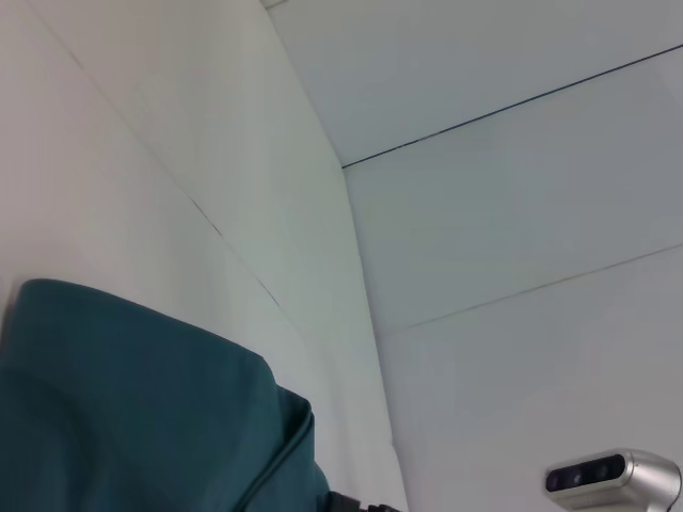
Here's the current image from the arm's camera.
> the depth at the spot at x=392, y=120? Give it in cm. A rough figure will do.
121 centimeters or so.
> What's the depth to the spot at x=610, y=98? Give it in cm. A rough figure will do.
114 centimeters.
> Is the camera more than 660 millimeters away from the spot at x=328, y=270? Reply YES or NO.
YES
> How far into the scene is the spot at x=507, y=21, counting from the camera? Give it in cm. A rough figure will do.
About 107 centimeters.
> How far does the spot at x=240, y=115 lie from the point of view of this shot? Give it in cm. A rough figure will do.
It's about 69 centimeters away.
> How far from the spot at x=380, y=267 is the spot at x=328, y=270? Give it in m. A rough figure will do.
That's roughly 0.29 meters.
